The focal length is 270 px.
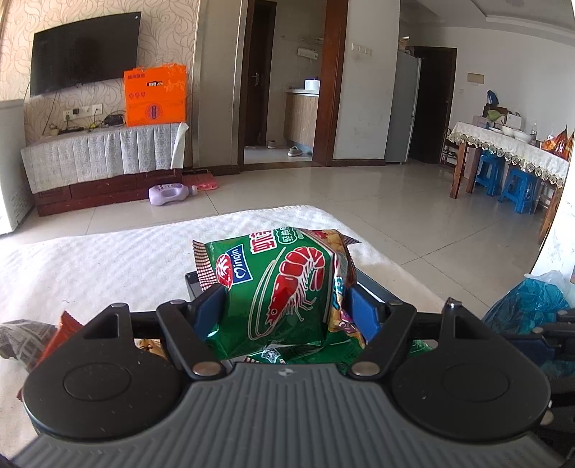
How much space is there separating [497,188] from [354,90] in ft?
7.628

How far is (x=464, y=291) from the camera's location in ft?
3.421

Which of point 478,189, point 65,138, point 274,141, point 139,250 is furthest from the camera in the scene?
point 274,141

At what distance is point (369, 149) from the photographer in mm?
3029

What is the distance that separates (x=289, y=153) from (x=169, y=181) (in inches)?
70.43

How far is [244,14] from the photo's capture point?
169.6cm

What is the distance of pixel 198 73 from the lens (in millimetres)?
1795

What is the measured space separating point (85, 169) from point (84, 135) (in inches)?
8.96

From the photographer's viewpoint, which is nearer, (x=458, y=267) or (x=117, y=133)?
(x=458, y=267)

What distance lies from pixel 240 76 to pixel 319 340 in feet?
7.401

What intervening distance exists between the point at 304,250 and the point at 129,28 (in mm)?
2213

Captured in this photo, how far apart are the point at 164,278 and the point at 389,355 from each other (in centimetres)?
31.4

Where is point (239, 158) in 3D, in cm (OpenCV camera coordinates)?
(-41.7, -59.0, 230.7)

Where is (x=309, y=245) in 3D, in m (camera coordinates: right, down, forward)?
(0.013, 0.011, 0.149)

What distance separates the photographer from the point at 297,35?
10.340ft

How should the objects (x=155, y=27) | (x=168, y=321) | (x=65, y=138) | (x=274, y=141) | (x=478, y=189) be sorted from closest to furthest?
(x=168, y=321)
(x=65, y=138)
(x=155, y=27)
(x=478, y=189)
(x=274, y=141)

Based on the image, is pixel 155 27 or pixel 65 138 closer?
pixel 65 138

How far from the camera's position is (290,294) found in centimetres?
13.8

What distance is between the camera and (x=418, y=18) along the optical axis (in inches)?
136.21

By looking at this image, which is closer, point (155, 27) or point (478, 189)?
point (155, 27)

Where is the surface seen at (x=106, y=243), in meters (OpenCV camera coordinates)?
(-0.297, 0.030, 0.369)

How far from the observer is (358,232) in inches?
59.61

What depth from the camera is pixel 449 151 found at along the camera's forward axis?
12.203ft
